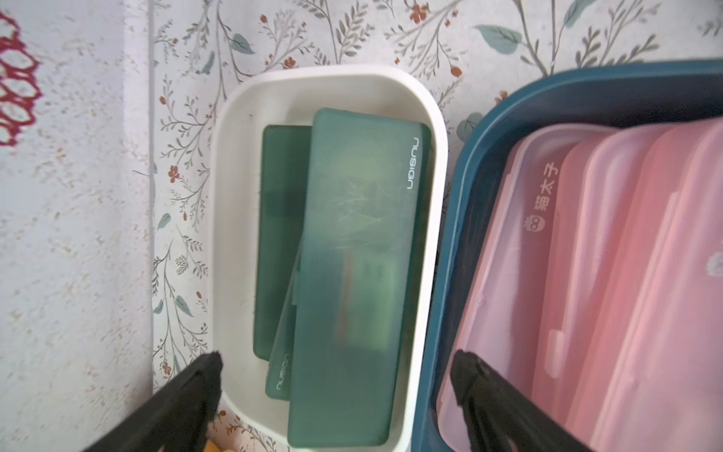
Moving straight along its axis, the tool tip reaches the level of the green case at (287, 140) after 131 millimetres.
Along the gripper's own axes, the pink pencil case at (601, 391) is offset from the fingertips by 124 millimetres right, 34 millimetres down and 12 millimetres forward.
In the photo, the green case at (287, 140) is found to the left of the gripper.
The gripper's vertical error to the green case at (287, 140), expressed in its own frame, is 55 millimetres up.
